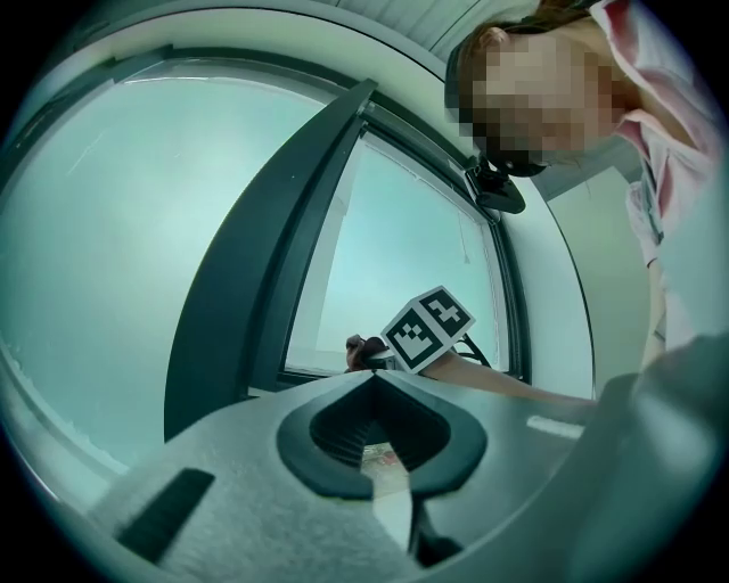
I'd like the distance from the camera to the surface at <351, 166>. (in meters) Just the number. 0.454
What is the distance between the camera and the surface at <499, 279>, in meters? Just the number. 0.677
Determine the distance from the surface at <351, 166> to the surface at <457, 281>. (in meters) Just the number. 0.506
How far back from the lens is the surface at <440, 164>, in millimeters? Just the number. 570
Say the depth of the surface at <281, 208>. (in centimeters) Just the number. 20.7
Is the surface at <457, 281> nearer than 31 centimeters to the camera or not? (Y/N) N
